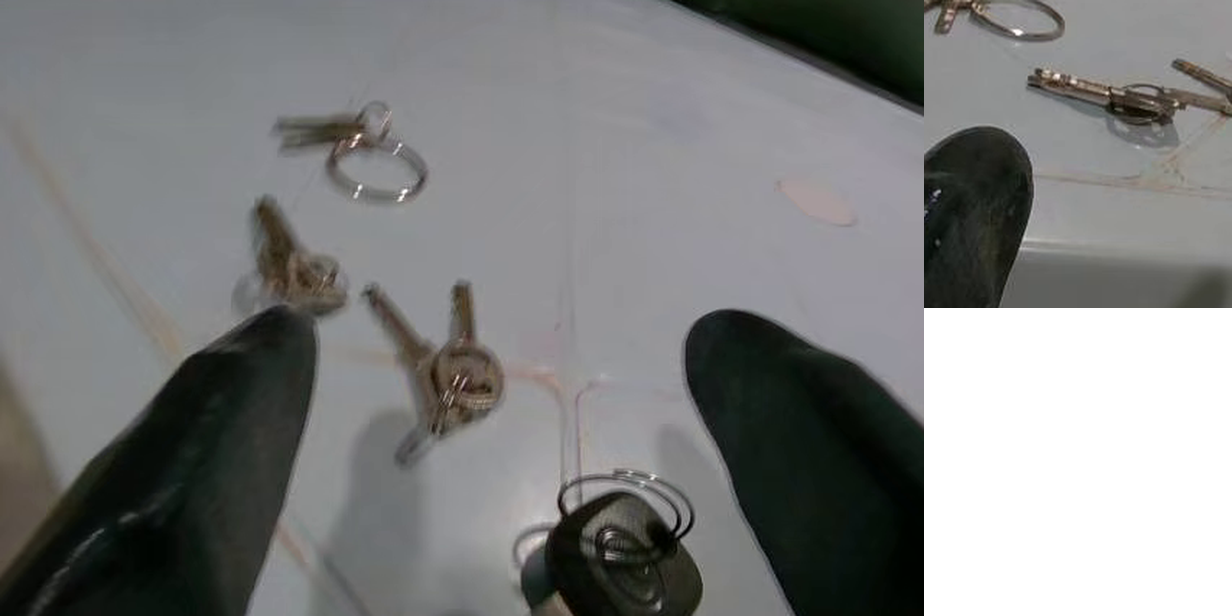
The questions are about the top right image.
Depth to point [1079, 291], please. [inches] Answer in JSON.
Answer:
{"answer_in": 7.3}
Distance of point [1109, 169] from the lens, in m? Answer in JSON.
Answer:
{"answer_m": 0.208}
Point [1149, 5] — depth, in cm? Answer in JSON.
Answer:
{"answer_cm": 34.4}
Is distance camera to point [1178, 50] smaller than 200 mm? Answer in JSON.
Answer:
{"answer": false}
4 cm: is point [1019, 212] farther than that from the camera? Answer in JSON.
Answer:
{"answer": true}
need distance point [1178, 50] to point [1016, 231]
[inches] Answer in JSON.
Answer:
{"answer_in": 8.6}
